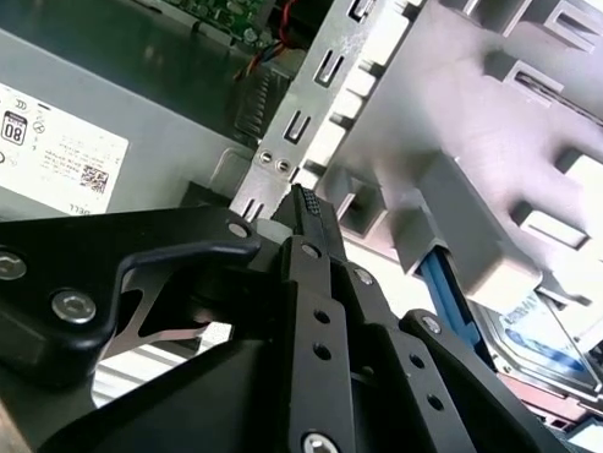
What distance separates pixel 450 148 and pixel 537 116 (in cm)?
5.9

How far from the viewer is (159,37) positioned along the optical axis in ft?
0.832

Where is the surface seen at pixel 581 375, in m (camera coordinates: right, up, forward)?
(0.164, -0.087, 0.288)

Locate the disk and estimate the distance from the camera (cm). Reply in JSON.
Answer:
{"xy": [548, 337], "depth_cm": 30.9}

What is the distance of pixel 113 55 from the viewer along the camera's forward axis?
0.196 m

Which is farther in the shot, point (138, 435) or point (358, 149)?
point (358, 149)

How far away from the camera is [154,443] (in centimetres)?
6.0

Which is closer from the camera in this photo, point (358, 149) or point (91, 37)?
point (91, 37)

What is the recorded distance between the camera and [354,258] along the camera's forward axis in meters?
0.402

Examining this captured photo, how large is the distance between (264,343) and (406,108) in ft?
0.908

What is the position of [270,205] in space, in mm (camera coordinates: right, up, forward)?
(-12, 8, 184)

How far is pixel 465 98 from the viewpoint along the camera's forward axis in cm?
33.3

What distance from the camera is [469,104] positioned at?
33.5 centimetres

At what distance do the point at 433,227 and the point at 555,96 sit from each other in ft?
0.361

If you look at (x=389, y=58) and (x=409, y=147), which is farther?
(x=409, y=147)

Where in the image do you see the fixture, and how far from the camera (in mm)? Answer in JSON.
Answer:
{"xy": [516, 107], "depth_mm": 336}

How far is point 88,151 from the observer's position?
18.6cm

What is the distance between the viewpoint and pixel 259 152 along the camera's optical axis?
0.574 feet
